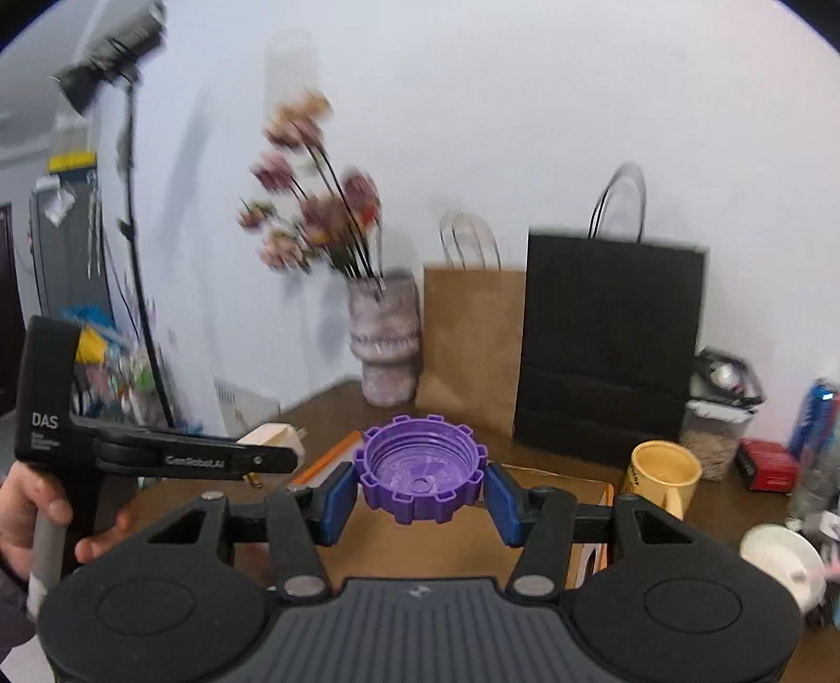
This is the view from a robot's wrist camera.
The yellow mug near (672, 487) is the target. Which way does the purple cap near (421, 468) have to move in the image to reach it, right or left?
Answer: Right
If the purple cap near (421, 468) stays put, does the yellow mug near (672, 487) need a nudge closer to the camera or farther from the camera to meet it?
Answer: Closer
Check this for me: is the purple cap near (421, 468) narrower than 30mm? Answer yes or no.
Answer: No
